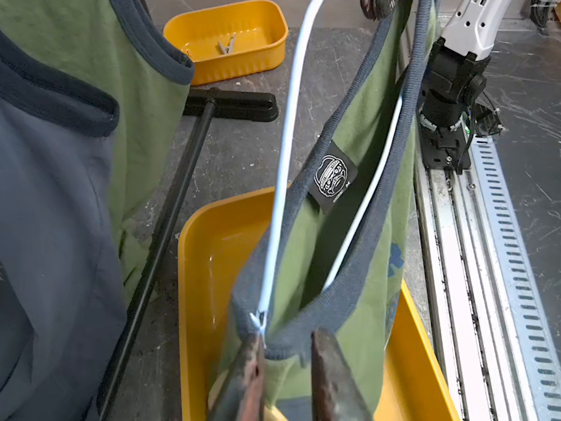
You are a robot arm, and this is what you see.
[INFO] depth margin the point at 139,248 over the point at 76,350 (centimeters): 8.2
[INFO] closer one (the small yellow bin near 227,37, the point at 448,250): point at 448,250
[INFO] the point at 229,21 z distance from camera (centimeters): 73.8
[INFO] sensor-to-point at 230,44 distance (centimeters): 73.8
